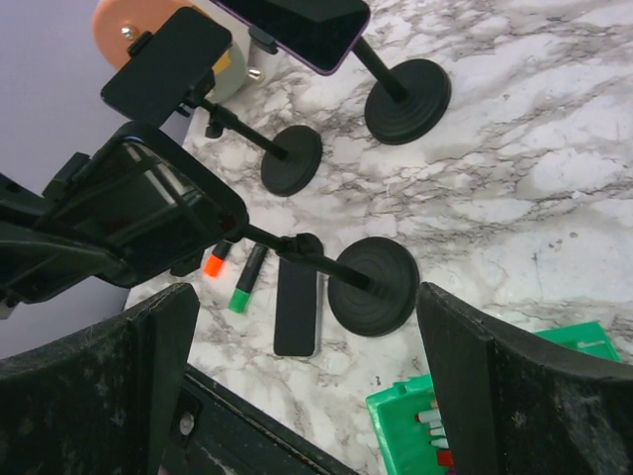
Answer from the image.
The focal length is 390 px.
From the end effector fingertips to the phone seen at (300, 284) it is thirty-five centimetres.
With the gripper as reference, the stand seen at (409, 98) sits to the right.
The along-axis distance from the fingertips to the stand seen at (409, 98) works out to thirty-five centimetres.
